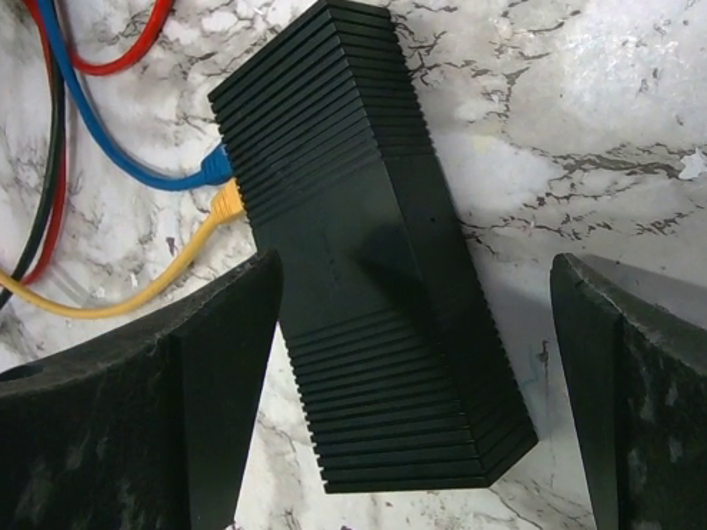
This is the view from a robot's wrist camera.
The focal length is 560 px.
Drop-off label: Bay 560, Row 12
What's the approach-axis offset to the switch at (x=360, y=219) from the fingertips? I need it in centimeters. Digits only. 1.6
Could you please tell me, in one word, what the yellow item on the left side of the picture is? Cable
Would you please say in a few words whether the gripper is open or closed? The gripper is open.
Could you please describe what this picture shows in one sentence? A black ridged box lies on a marble-patterned surface between two dark gripper fingers, with blue, yellow, red and black cables to the left.
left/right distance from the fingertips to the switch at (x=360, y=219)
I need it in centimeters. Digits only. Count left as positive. +1.5
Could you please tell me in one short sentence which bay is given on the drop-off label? The label gives bay 560.
